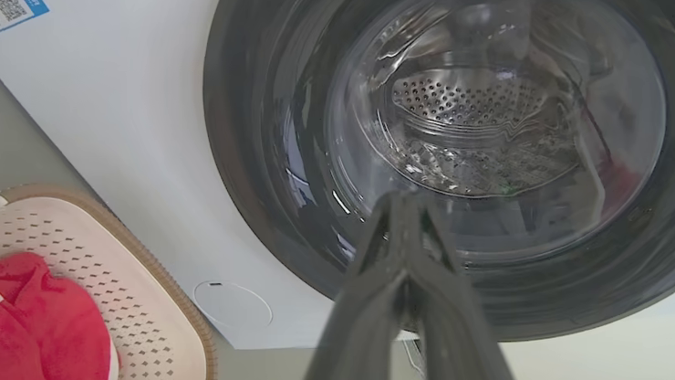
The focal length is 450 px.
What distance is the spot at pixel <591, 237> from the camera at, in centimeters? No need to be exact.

44 cm

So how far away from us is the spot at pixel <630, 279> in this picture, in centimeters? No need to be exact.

43 cm

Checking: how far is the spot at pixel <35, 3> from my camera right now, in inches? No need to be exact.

16 in

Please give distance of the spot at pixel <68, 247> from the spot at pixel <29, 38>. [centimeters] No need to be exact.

19 cm

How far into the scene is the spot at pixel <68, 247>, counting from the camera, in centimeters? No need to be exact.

46 cm

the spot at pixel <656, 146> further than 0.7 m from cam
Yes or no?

No

